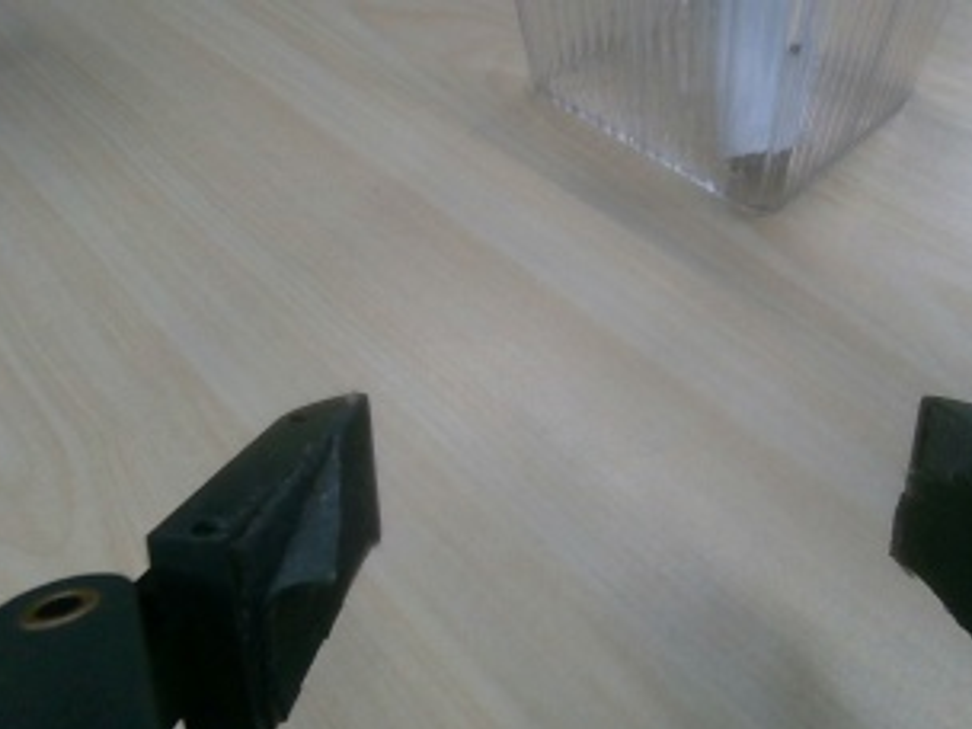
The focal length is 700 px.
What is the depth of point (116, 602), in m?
0.061
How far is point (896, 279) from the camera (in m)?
0.180
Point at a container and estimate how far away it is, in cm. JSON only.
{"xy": [743, 87], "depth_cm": 16.7}
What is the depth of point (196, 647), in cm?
6.5
